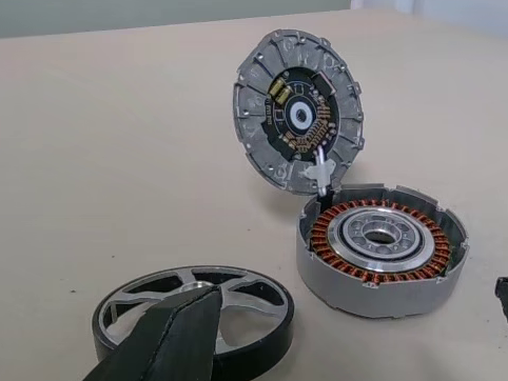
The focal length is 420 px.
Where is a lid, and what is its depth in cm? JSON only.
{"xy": [297, 108], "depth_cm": 23.5}
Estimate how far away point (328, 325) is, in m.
0.192
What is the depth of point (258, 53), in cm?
21.1
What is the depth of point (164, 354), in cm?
6.9
